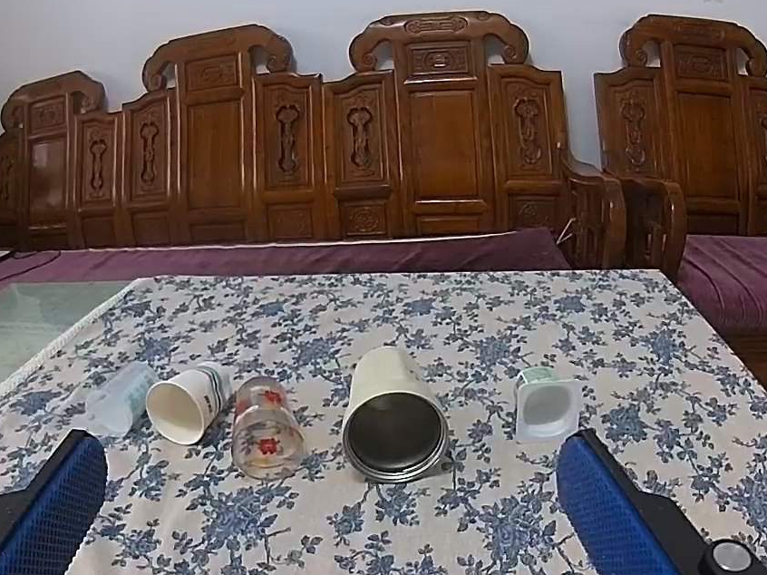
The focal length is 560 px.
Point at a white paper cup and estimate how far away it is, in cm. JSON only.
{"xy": [186, 401], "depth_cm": 53.6}
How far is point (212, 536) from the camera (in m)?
0.420
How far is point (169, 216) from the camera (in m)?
1.743
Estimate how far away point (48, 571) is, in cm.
8.1
